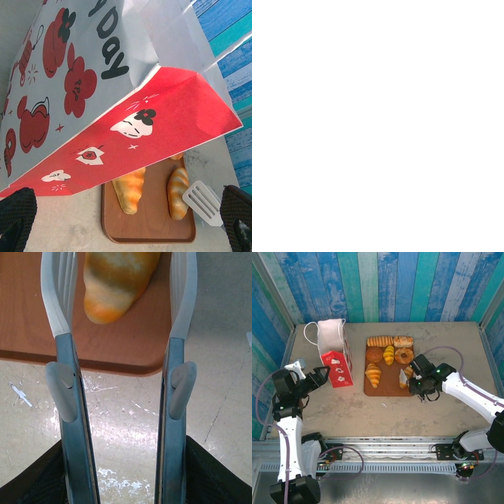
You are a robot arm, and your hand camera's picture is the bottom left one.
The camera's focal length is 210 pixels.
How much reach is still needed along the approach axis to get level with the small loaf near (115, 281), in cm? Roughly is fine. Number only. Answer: 11
